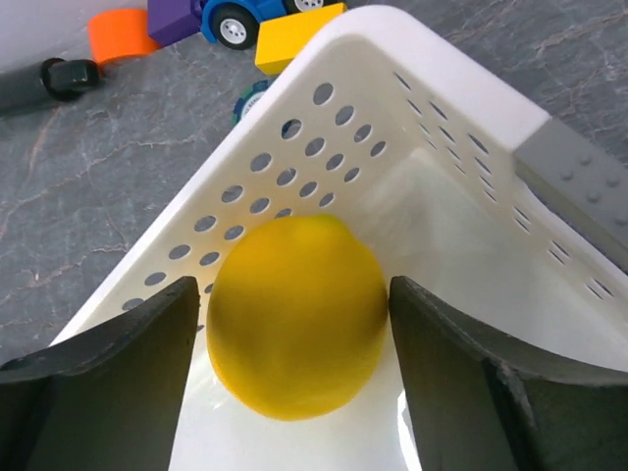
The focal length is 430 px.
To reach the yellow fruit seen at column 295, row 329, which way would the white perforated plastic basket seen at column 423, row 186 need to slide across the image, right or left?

Left.

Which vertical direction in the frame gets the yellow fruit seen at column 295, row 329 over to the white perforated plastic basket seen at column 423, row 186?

Up.

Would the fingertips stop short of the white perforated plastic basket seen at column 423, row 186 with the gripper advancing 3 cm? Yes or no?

Yes.

